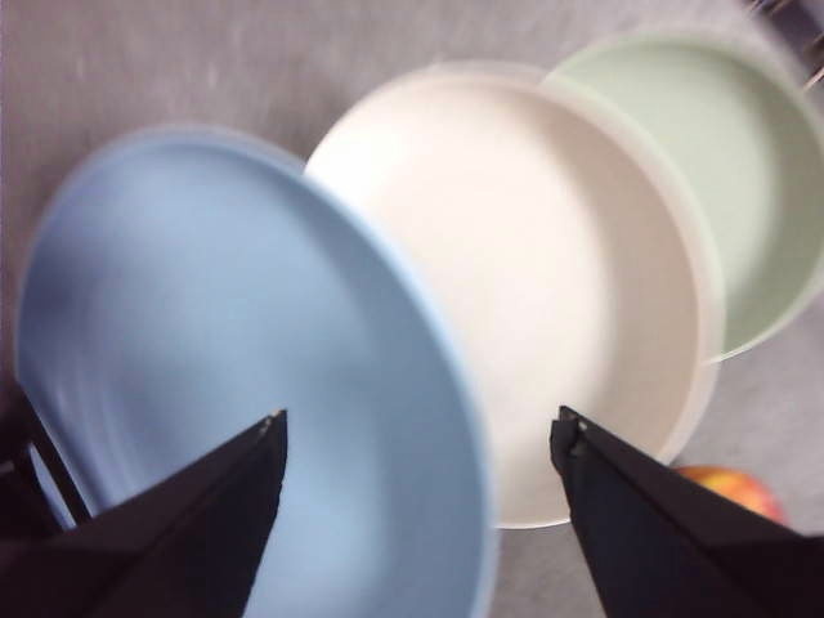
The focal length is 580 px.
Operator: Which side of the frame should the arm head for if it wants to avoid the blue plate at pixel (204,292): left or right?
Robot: right
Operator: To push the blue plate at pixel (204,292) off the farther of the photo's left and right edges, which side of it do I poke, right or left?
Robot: left
